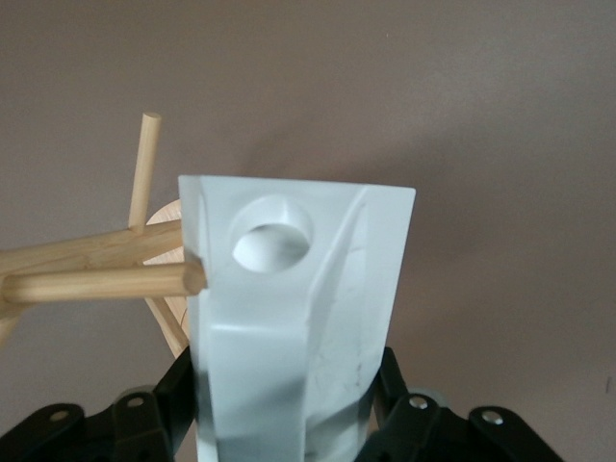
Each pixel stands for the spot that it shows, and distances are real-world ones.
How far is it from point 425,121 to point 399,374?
0.317 metres

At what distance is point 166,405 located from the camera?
0.118m

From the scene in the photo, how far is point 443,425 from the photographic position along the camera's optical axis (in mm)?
107

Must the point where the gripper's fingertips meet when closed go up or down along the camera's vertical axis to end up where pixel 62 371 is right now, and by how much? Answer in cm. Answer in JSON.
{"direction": "down", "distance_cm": 8.1}

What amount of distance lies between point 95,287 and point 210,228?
4.1 cm

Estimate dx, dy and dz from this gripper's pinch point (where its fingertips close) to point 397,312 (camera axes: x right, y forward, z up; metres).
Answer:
(0.103, 0.239, -0.021)

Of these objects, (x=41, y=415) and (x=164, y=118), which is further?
(x=164, y=118)

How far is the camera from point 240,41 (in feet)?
1.213

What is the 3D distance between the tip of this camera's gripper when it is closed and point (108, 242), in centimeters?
11.3

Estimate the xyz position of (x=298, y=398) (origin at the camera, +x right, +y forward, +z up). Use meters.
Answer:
(-0.004, 0.107, -0.047)

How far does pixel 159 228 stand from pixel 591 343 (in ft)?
1.540

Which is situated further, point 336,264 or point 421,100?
point 421,100

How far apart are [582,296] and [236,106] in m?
0.430

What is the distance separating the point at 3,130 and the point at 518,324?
1.878 feet

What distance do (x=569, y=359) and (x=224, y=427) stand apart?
451mm

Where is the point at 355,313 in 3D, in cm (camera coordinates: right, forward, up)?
(1.5, 12.4, -2.6)

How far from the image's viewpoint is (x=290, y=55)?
37.3 centimetres

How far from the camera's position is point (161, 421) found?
103 millimetres

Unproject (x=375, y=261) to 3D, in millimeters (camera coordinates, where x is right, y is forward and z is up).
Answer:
(21, 121, -8)

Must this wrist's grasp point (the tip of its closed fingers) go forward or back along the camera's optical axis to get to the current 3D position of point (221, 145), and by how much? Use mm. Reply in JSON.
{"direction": "forward", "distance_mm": 214}

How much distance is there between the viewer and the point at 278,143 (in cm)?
38.1

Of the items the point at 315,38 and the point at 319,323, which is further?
the point at 315,38

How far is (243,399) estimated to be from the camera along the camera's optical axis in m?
0.107

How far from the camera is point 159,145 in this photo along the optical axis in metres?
0.375

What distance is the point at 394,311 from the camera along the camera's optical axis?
0.403 metres
